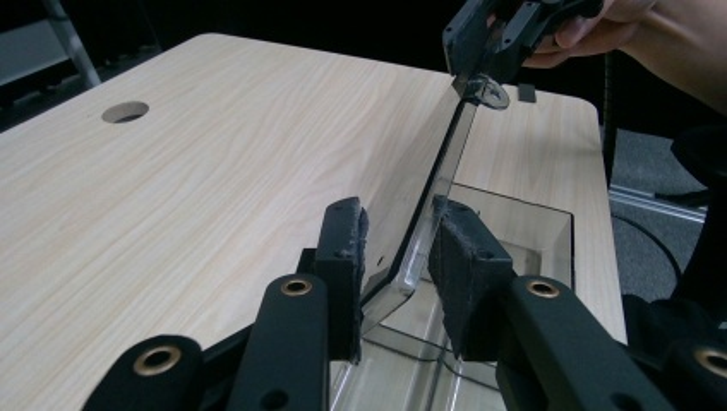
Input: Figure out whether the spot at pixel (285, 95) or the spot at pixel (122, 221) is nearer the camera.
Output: the spot at pixel (122, 221)
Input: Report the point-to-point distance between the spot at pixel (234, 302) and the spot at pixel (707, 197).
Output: approximately 59.6 in
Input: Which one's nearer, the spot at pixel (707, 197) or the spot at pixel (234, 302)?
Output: the spot at pixel (234, 302)
